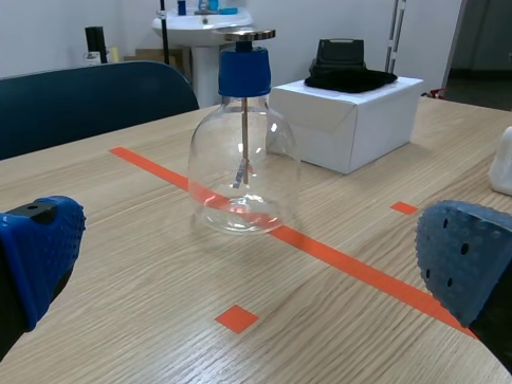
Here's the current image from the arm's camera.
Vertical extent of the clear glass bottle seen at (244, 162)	13.8 cm.
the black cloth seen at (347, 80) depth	46.9 cm.
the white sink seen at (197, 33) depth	223.4 cm.
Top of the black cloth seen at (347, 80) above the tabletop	8.7 cm.
